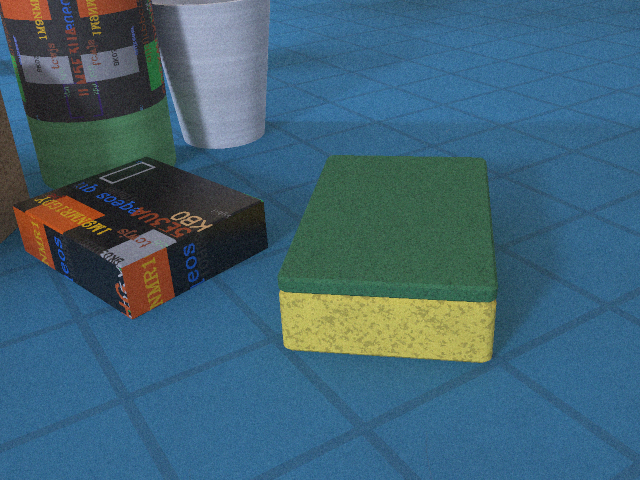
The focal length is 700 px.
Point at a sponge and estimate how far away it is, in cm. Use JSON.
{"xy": [394, 261], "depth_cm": 23.7}
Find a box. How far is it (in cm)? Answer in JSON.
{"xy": [142, 232], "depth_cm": 28.0}
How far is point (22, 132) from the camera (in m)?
0.473
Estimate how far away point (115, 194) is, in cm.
31.4
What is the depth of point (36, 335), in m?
0.263
